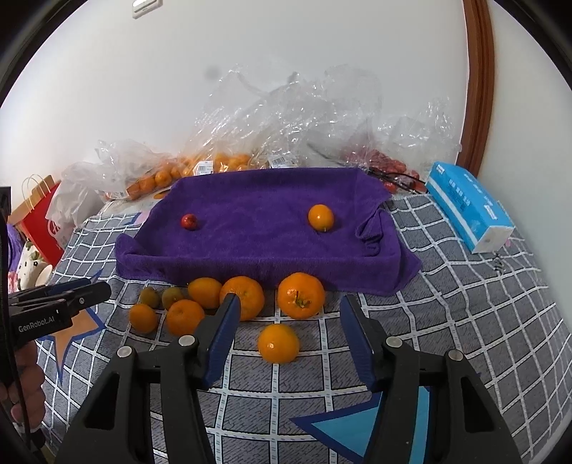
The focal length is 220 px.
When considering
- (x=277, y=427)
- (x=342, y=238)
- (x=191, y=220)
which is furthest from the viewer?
(x=191, y=220)

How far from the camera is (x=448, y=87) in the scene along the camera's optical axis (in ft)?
1.08

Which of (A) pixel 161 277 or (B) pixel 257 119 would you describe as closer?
(A) pixel 161 277

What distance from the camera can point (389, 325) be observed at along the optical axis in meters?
0.18

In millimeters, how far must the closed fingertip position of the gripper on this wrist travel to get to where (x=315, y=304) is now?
59

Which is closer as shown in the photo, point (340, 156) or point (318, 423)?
point (318, 423)

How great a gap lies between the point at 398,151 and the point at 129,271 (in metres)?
0.51

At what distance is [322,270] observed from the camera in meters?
0.21

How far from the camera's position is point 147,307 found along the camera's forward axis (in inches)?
7.48

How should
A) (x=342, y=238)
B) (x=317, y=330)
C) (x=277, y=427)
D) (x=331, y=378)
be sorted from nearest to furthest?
(x=277, y=427)
(x=331, y=378)
(x=317, y=330)
(x=342, y=238)

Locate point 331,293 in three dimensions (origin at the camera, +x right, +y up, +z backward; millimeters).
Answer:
(42, -51, -217)

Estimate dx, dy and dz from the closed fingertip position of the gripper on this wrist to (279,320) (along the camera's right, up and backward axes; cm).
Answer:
(-1.1, -3.7, -7.2)

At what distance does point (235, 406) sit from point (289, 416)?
0.04 metres

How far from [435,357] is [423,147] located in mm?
446

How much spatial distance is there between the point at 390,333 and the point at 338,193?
234 mm

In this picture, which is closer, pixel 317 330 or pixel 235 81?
pixel 317 330

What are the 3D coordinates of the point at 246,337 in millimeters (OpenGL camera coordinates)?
(-40, -86, -187)

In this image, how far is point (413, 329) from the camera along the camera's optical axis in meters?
0.17

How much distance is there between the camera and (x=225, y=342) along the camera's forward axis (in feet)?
0.28

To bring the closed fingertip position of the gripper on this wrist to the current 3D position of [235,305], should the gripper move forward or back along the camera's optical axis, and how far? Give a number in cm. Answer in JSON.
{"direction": "back", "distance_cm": 2.5}

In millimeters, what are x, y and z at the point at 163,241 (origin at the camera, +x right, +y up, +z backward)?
(-183, 3, -281)

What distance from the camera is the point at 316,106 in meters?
0.30

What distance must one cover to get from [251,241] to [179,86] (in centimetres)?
42.3

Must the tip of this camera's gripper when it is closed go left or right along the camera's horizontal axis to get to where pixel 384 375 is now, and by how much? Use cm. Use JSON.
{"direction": "right", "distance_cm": 3.2}

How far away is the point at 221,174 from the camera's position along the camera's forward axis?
1.184ft

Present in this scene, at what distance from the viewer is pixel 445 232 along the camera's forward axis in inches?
9.87

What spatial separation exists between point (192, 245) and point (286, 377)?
0.21 meters
